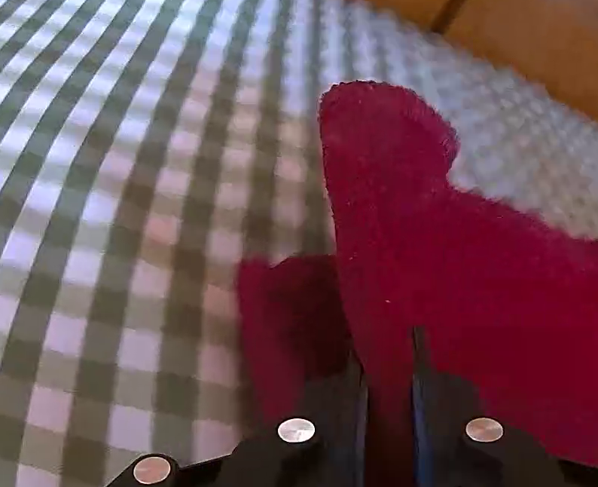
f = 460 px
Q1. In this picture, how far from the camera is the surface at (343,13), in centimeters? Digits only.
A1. 39.2

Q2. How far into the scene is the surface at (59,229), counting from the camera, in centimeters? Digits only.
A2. 17.5

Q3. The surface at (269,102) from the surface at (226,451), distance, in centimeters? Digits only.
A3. 20.0

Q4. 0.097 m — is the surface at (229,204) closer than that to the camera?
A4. no

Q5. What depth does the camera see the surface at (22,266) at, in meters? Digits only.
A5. 0.158

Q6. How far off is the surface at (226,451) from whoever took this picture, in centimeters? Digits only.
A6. 14.5

